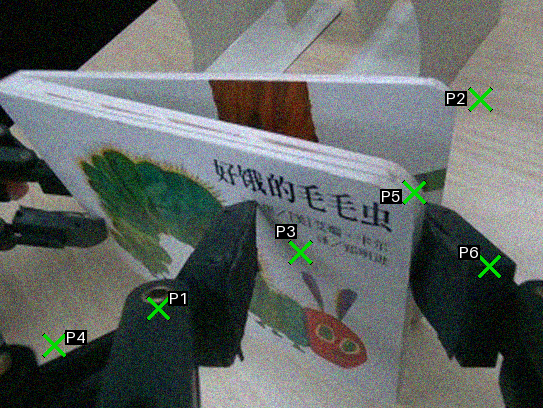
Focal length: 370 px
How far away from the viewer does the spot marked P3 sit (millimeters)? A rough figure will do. roughly 103mm
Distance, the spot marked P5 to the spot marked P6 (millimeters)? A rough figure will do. roughly 20mm
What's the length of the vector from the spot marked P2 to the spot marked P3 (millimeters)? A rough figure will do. roughly 199mm
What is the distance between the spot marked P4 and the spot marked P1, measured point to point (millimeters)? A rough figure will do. roughly 248mm
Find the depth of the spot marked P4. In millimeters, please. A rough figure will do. roughly 262mm
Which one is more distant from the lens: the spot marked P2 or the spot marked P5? the spot marked P2
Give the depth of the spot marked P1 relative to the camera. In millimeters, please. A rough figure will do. roughly 65mm
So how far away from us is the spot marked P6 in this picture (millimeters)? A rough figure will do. roughly 64mm
